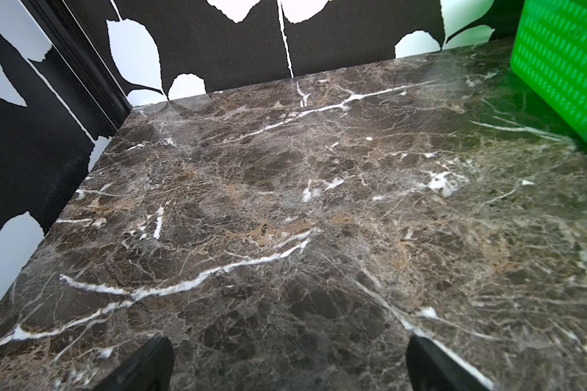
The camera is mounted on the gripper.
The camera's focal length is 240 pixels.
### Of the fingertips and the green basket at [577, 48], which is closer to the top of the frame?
The green basket at [577, 48]

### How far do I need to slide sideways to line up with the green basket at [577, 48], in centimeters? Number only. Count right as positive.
24.2

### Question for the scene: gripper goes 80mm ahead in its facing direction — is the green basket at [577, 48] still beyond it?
Yep

